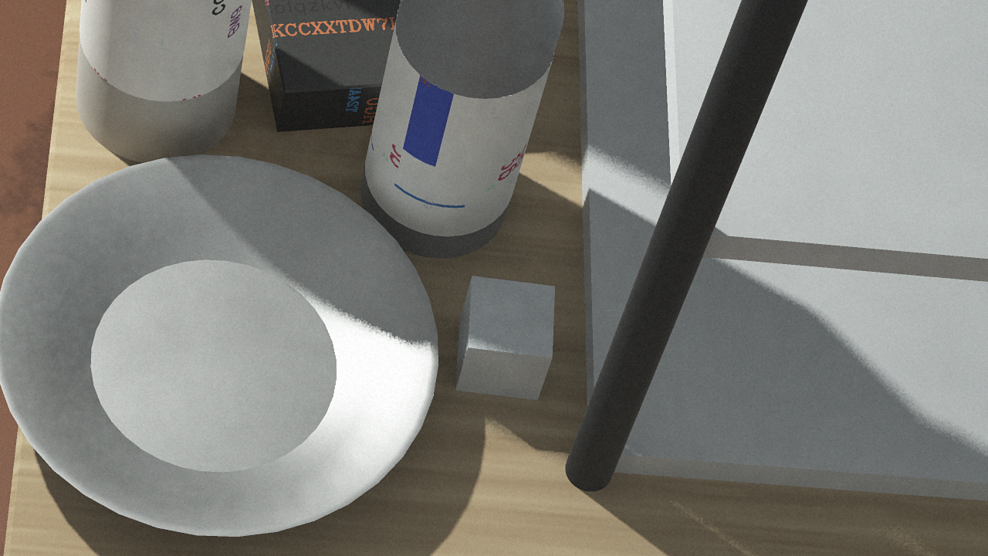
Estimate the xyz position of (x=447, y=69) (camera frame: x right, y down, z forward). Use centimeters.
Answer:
(-1.6, -7.0, 96.0)

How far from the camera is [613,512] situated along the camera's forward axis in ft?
3.309

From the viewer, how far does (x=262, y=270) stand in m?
1.034

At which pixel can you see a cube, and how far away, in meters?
(505,337), 1.004 meters

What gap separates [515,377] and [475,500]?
4.7 centimetres

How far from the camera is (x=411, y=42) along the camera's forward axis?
3.166ft

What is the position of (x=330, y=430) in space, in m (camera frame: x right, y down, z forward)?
(-0.057, 0.053, 1.000)

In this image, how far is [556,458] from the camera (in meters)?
1.017

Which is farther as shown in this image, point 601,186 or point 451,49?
point 601,186

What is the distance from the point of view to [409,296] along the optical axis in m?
1.019

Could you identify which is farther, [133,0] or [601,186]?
[601,186]

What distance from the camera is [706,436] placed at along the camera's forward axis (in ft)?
3.334

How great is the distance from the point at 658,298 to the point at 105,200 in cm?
22.7

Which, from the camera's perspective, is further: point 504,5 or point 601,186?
point 601,186

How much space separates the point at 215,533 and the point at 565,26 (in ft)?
0.909

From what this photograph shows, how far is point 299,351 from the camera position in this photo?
101.8cm

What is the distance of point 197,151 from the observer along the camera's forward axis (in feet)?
3.470

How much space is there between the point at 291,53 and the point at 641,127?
0.136 m
